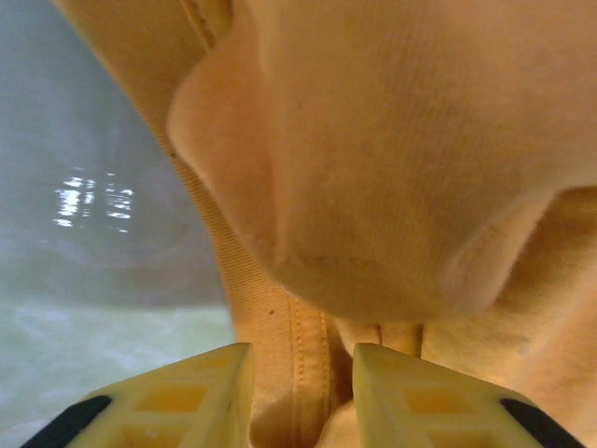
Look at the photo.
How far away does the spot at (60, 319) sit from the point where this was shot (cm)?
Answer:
9.5 centimetres.
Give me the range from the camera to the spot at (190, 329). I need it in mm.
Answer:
106 millimetres.
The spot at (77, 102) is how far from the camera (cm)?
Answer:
7.1 centimetres.
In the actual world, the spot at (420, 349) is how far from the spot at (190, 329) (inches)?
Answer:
2.6 inches.
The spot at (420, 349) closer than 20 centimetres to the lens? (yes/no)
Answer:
Yes.
